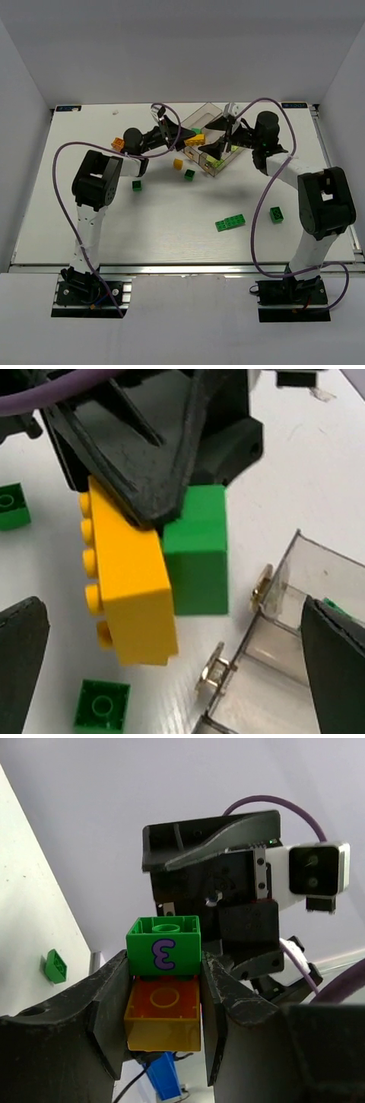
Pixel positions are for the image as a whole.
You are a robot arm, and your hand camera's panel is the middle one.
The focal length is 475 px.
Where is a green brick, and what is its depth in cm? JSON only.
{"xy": [196, 550], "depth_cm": 13.9}
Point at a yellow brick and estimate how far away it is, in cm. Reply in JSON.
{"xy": [131, 581], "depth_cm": 13.2}
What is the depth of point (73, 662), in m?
0.341
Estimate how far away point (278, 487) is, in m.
0.469
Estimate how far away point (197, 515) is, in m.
0.149
